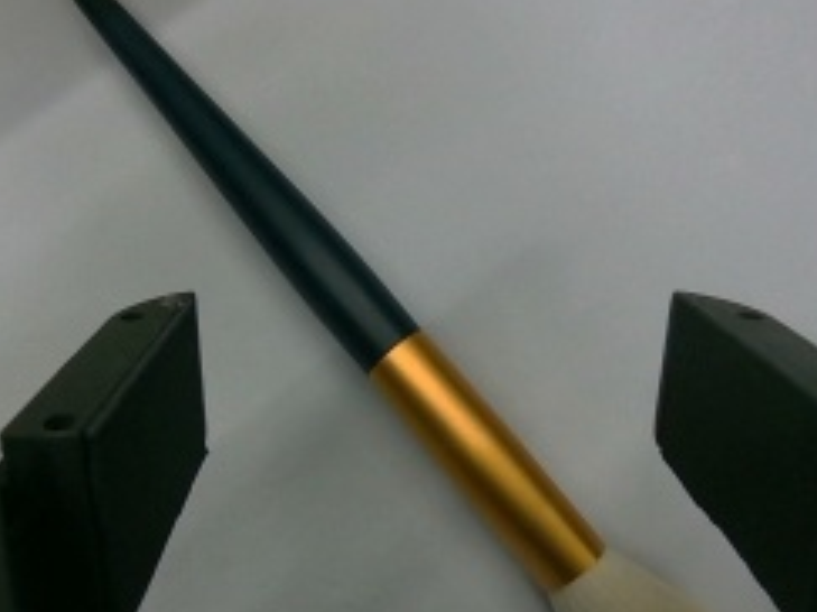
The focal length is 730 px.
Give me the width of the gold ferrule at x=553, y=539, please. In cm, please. 1.2 cm
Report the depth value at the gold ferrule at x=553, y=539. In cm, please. 11.7 cm
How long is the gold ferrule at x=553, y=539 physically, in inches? 1.9 in
